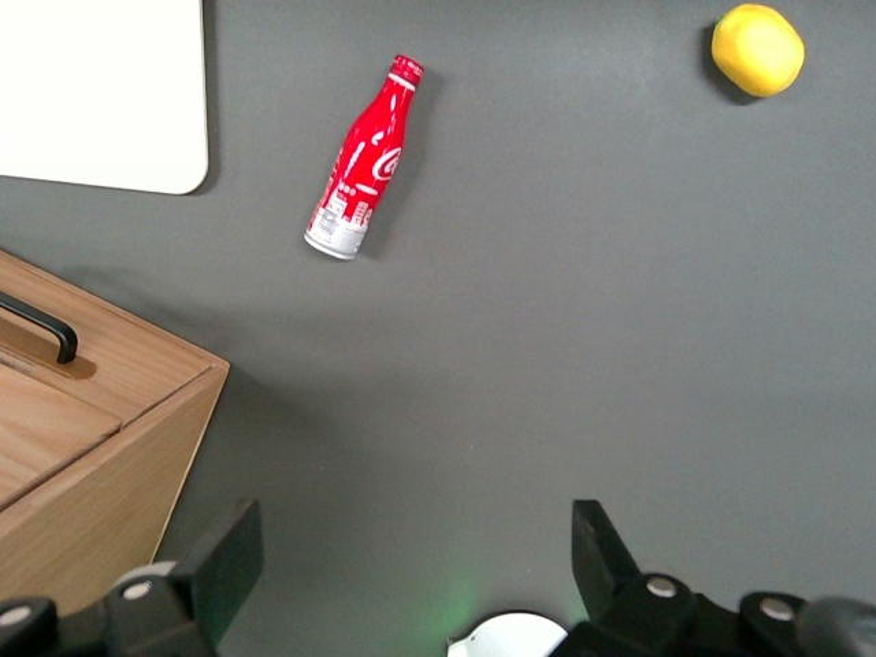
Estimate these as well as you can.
the depth at the bottle?
Answer:
roughly 46.6 cm
Roughly how long would you say the bottle is?
Answer:
roughly 18.4 cm
Does the bottle measure less than 2 cm from side to side?
Answer:
no
